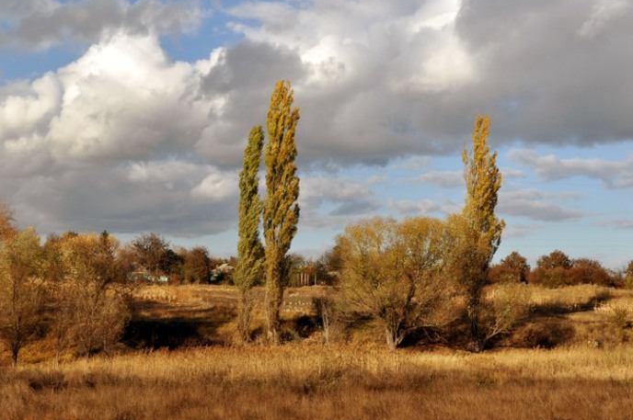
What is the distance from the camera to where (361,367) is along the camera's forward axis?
2536cm

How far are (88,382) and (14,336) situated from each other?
1381 cm

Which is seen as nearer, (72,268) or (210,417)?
(210,417)

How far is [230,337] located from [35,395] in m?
23.2

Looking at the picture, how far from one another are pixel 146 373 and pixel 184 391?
4614 millimetres

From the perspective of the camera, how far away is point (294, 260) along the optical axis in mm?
60772

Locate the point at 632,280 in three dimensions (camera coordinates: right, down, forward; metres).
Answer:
(34.74, 7.77, 71.59)

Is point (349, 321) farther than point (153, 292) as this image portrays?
No

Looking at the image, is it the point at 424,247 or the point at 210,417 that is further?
the point at 424,247

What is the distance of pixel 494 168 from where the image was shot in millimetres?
42403

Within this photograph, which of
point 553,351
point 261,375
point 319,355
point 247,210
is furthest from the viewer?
point 247,210

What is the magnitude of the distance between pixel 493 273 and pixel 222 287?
26769 millimetres

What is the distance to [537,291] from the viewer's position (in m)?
55.5

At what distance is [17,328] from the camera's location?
32.4 meters

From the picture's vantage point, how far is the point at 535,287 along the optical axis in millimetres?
60963

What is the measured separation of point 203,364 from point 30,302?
13982 mm

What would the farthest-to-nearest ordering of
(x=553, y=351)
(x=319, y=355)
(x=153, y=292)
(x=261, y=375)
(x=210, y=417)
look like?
(x=153, y=292) > (x=553, y=351) > (x=319, y=355) > (x=261, y=375) > (x=210, y=417)

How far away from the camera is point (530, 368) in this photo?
28.3 metres

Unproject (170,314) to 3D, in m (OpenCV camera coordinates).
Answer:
(-10.55, 7.57, 45.19)

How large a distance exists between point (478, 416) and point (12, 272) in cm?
2680

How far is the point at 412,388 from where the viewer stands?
21.6 m

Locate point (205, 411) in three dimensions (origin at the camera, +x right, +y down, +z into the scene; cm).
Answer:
(-272, 492, 1542)

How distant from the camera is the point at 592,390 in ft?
67.4
